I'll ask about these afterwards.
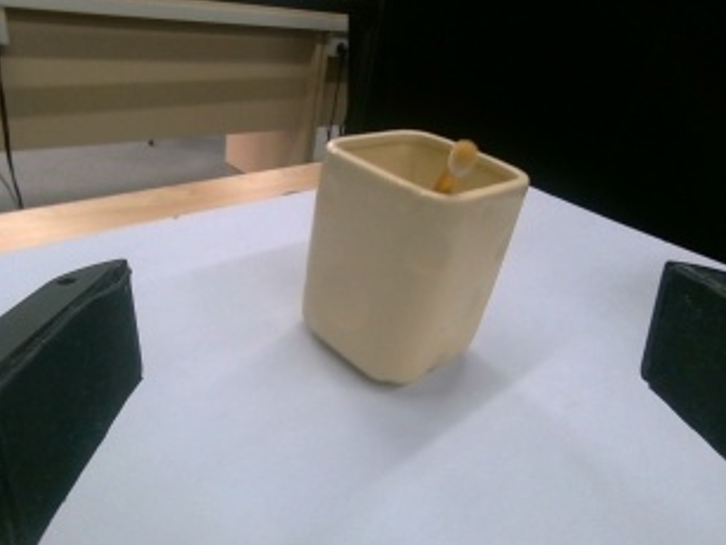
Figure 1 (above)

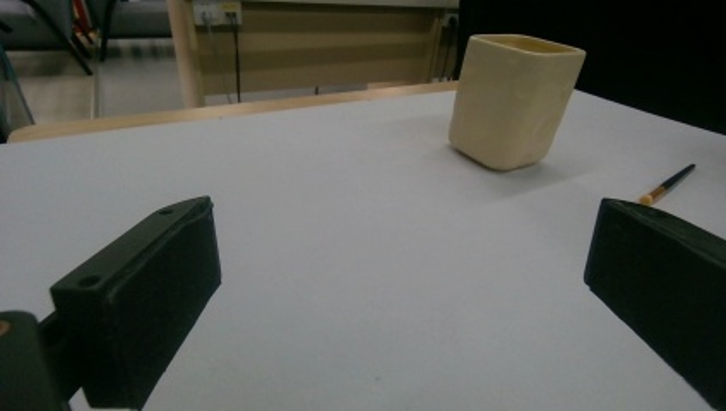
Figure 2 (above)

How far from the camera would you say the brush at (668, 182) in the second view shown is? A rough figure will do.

0.36 m

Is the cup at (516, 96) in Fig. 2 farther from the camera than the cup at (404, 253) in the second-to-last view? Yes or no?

yes

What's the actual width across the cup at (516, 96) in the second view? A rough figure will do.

0.10 m

